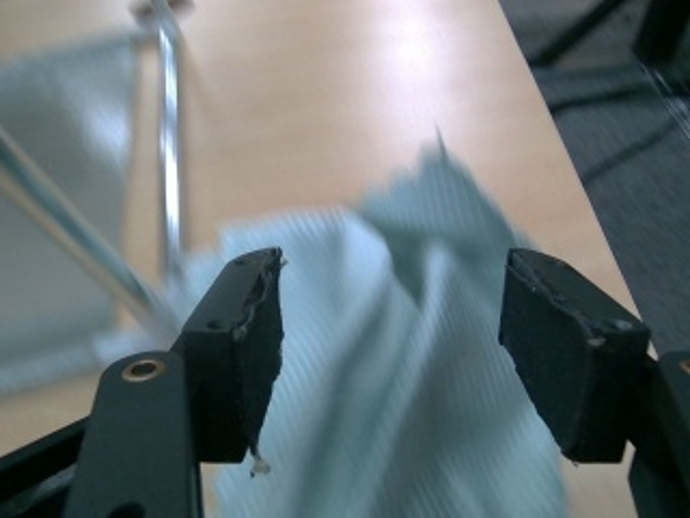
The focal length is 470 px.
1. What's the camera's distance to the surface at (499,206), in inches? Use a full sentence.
The surface at (499,206) lies at roughly 8.0 inches from the camera.
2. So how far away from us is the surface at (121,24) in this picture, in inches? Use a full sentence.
In this image, the depth of the surface at (121,24) is roughly 14.3 inches.
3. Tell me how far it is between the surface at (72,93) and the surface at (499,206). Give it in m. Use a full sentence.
The distance of the surface at (72,93) from the surface at (499,206) is about 0.283 meters.
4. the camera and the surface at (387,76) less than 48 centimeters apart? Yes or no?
Yes
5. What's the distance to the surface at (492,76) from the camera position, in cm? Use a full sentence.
The range from the camera to the surface at (492,76) is 26.0 centimeters.
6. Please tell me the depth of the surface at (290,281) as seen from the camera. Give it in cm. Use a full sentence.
The surface at (290,281) sits 17.4 centimeters from the camera.
